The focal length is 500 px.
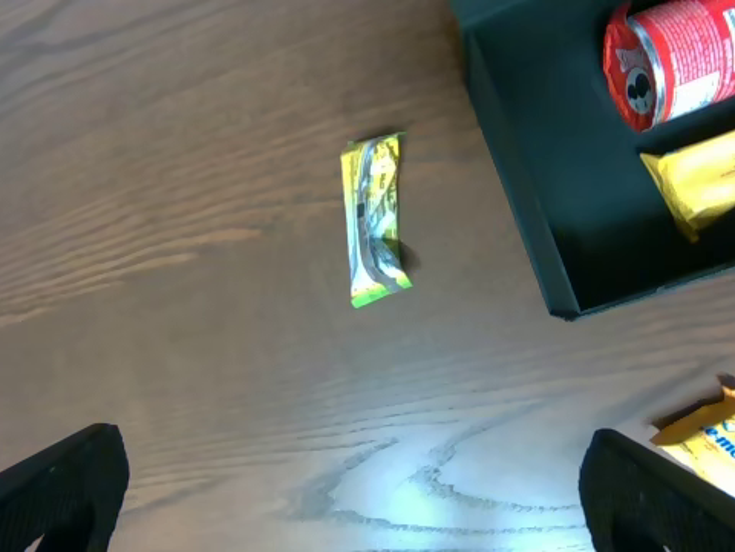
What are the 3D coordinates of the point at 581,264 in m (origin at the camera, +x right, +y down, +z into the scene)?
(0.146, -0.008, 0.346)

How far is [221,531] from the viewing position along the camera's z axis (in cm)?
39.6

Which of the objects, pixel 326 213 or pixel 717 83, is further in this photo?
pixel 326 213

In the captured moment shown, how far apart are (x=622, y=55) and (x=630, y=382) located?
21.1cm

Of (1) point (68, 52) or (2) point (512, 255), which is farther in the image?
(1) point (68, 52)

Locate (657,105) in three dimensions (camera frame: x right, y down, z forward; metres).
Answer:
(0.166, -0.098, 0.289)

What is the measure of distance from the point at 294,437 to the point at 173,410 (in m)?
0.11

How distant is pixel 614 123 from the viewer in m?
0.35

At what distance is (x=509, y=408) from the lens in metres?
0.35

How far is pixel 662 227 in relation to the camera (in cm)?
33.6

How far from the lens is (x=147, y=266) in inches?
16.59

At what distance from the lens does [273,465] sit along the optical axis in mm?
390

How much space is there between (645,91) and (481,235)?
0.437 ft

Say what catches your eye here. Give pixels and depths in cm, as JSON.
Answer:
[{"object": "green-yellow sachet", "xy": [377, 223], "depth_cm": 35.6}]

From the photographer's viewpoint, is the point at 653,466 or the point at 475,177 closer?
the point at 653,466

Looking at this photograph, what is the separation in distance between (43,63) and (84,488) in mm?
515

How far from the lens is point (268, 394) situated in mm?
393

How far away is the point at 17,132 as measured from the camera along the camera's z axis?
45.9 centimetres
